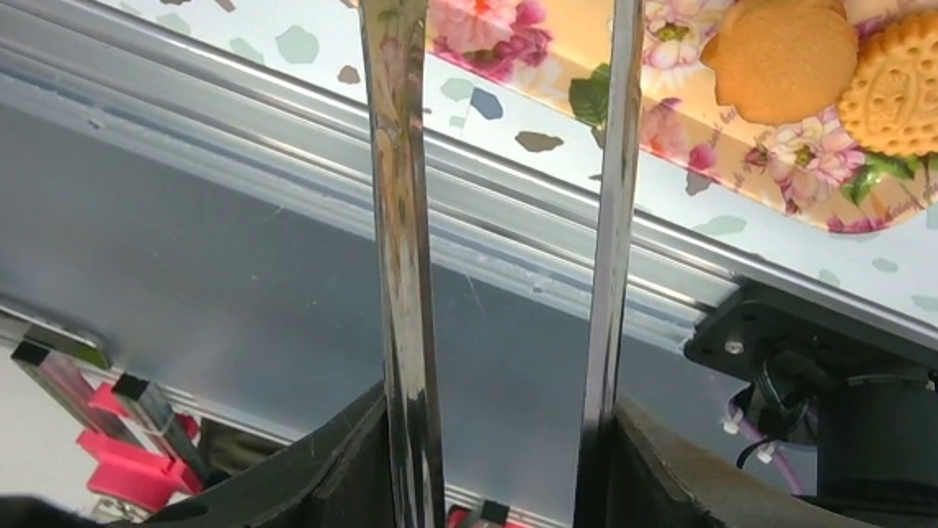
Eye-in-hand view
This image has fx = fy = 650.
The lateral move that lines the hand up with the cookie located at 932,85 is 125 mm right.
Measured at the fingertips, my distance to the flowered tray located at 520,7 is 133 mm.
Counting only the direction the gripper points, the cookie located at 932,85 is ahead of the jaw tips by 86 mm.
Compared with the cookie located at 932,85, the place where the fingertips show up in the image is lower.
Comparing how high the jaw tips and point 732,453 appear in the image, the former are higher.
